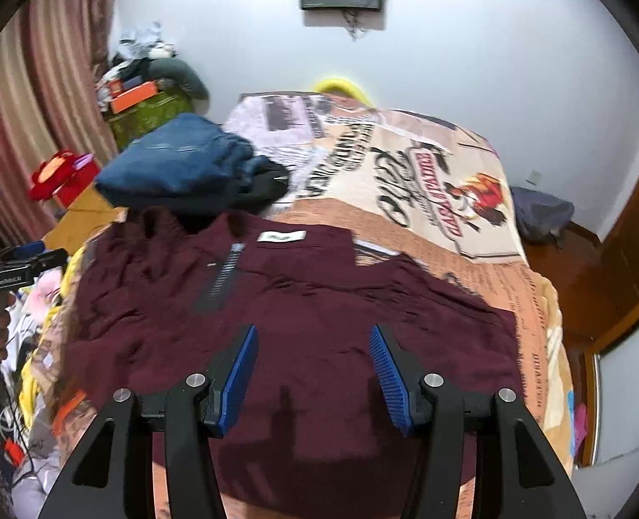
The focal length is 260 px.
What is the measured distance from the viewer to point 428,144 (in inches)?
21.68

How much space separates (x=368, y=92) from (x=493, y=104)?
0.686 m

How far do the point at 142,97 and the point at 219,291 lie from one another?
1.514 meters

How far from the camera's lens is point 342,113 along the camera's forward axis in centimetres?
62.2

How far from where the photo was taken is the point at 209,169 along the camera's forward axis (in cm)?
28.0

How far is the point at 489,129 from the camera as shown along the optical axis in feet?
3.503

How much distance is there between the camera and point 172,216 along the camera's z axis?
31.2 cm

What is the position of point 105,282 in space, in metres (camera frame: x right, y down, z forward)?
(-0.278, 0.027, 0.253)

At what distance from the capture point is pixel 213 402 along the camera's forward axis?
0.207 feet

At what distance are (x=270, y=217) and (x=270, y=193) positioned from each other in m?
0.047

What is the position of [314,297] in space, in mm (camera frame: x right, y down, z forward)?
(-5, 37, 252)

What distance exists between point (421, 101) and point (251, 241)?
1.285m

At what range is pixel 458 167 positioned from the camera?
1.739 feet

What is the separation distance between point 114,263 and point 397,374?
0.358 metres

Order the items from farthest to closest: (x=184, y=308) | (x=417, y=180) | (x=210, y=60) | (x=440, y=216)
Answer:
1. (x=210, y=60)
2. (x=417, y=180)
3. (x=440, y=216)
4. (x=184, y=308)

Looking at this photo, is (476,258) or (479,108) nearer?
(476,258)

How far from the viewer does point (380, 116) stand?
0.578 meters

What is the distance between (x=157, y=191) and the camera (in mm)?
292

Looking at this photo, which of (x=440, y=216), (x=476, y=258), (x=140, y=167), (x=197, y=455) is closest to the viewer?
(x=197, y=455)

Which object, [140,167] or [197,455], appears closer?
[197,455]

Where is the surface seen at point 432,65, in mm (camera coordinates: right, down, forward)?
(567, -965, 936)

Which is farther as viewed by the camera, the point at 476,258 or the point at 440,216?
the point at 440,216

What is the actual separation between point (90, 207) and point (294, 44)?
1240 millimetres
